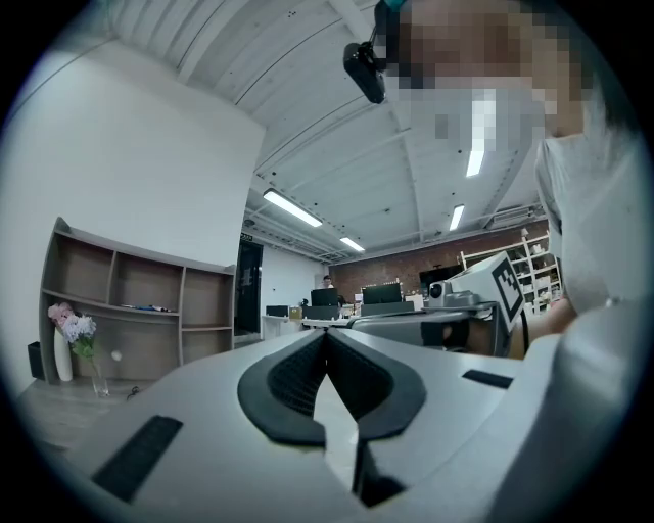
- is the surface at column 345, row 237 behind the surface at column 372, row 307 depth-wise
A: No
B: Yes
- B: Yes
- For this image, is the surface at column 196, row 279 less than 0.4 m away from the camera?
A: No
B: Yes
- A: No
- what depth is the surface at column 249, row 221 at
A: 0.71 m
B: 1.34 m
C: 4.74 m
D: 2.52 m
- D: 2.52 m
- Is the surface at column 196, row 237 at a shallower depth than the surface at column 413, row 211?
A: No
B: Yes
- B: Yes
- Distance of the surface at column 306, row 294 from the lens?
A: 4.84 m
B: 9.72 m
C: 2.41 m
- A: 4.84 m
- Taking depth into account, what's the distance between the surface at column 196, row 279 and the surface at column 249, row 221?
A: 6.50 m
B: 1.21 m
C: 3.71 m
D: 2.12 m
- D: 2.12 m
